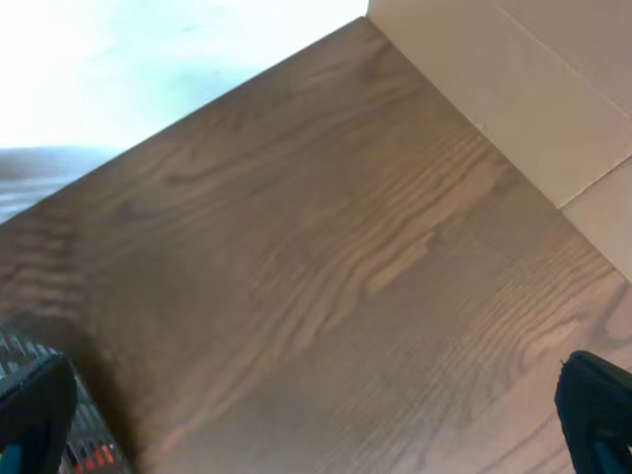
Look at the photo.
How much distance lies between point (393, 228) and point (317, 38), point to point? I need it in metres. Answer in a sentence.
Point (393, 228) and point (317, 38) sit about 0.32 metres from each other.
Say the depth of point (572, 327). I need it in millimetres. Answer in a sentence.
The z-distance from the camera to point (572, 327) is 512 millimetres.
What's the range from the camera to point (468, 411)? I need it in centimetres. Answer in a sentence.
The camera sees point (468, 411) at a depth of 48 centimetres.
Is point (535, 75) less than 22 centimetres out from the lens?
no
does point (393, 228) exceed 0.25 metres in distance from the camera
yes
